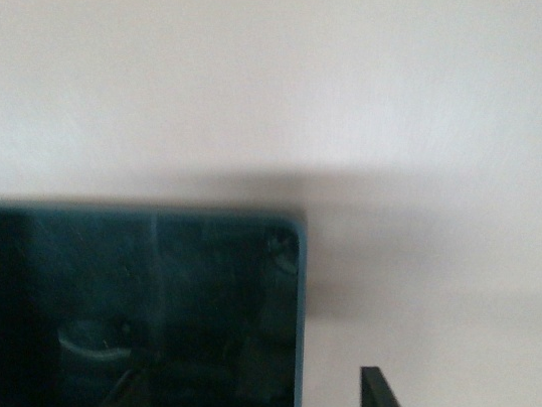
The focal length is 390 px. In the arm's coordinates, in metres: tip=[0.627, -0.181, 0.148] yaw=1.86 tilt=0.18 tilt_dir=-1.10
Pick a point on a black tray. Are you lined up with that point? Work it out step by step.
Black tray: pixel (209, 324)
Going straight down, the gripper lands at: (298, 284)
Offset right in the image: about -0.075 m
Offset up in the image: about -0.039 m
Image right, in the arm's axes = (cos(yaw), sin(yaw)) = (cos(1.86), sin(1.86)) = (-0.285, 0.958)
Image up, in the arm's axes = (-sin(yaw), cos(yaw)) = (-0.958, -0.285)
Move = offset right * image right + offset up * image up = -0.075 * (-0.285, 0.958) + (-0.039) * (-0.958, -0.285) = (0.059, -0.061) m
Goal = tip + move = (0.627, -0.181) + (0.059, -0.061) = (0.686, -0.242) m
Distance to move = sqrt(0.059^2 + (-0.061)^2) = 0.085 m
Lined up (within 0.02 m)? 0.085 >= 0.02, so no
